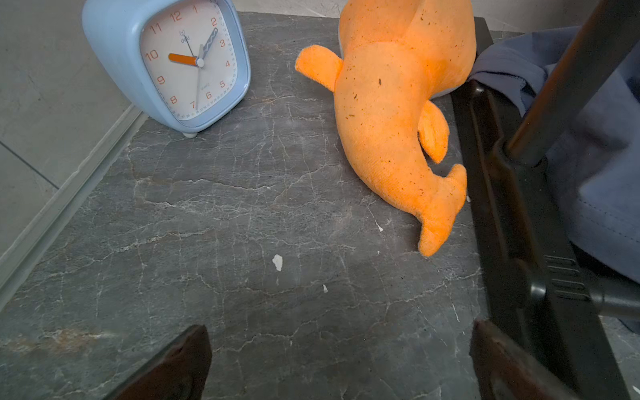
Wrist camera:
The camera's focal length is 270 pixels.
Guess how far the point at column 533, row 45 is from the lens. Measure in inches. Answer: approx. 8.4 inches
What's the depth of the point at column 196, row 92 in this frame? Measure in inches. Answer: approx. 8.9 inches
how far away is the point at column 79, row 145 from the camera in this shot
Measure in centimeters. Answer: approx. 27.6 centimeters
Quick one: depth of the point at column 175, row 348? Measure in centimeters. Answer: approx. 8.6 centimeters
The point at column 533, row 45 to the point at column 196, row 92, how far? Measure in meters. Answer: approx. 0.287 meters
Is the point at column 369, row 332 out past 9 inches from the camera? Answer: no
